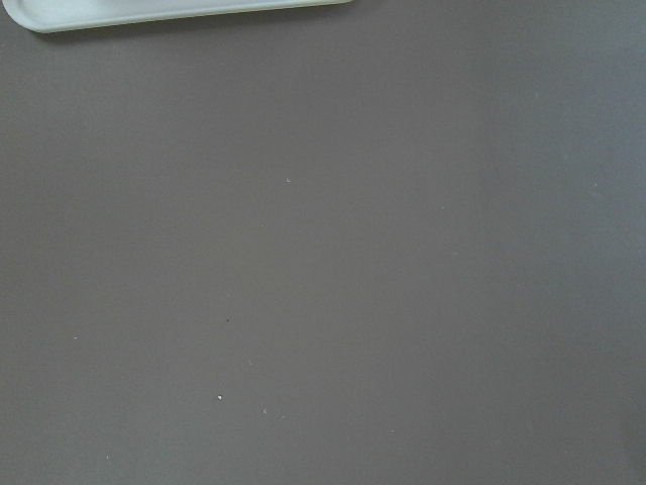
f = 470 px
**Range to pixel (381,459)?
(A) 8.5 centimeters
(B) 17.7 centimeters
(C) 36.7 centimeters**
C

**Range to pixel (337,371)?
(A) 37.0 centimeters
(B) 8.6 centimeters
(C) 17.9 centimeters
(D) 76.6 centimeters**
A

**Range to pixel (62,369)?
(A) 37.4 centimeters
(B) 25.1 centimeters**
A

**Range to pixel (115,61)?
(A) 26.7 centimeters
(B) 38.0 centimeters**
B

**Range to pixel (20,346)?
(A) 37.6 centimeters
(B) 54.6 centimeters**
A

**Range to pixel (209,311)?
(A) 21.7 centimeters
(B) 37.3 centimeters**
B

